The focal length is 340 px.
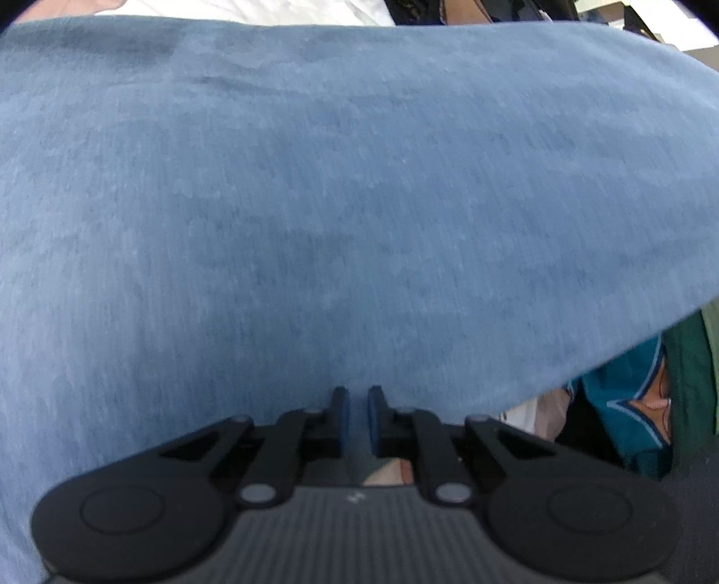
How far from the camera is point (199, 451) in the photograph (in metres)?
0.077

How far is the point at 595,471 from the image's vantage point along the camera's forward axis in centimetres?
5.4

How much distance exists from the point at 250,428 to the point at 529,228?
6.82 inches

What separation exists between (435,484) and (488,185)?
0.168 m

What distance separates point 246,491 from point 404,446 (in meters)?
0.047

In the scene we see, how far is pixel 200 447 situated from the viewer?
7.8 centimetres

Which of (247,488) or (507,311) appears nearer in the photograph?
(247,488)

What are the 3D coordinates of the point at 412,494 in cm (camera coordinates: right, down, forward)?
(1.1, 3.7, 6.1)

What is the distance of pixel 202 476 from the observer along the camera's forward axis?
2.24 inches

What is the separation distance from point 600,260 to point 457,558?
7.73 inches

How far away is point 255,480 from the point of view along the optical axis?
6.1cm

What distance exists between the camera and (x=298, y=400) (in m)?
0.145

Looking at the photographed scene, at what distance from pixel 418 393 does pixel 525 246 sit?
10.1 cm

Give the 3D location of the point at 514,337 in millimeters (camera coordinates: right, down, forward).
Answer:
(83, 13, 165)

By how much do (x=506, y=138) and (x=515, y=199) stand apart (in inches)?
1.84

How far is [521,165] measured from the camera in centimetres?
17.6

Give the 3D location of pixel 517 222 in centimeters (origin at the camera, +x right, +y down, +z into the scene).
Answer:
(9.1, -5.1, 17.2)

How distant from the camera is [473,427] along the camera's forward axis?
8.5 centimetres

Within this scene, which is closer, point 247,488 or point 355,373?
point 247,488

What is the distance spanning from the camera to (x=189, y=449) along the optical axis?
0.075 metres
